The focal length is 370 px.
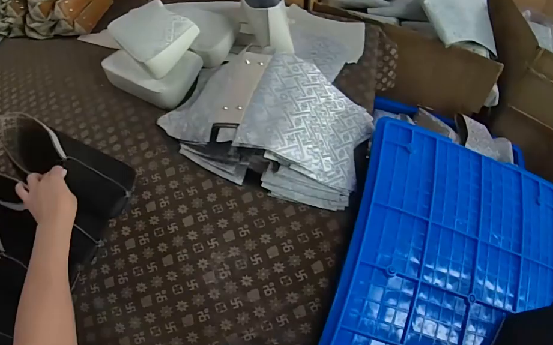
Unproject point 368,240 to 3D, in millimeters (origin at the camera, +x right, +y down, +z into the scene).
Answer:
(178, 123, 684)

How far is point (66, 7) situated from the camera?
101.0 cm

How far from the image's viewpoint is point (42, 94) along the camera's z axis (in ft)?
3.146

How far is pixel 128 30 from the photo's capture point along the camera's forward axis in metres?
0.861

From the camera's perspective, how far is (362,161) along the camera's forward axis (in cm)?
82.7

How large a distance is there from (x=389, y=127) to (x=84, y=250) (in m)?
0.722

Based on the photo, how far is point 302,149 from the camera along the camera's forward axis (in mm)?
728

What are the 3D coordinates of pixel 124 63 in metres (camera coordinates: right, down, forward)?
(-0.384, -0.297, 0.886)

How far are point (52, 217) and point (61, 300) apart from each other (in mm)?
134

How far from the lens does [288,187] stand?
766 mm

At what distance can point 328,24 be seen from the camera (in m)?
1.073

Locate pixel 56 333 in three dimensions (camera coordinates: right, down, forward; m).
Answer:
(-0.225, 0.169, 0.311)

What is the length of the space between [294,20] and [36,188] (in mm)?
895

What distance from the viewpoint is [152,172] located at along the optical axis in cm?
80.3

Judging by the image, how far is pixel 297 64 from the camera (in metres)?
0.823
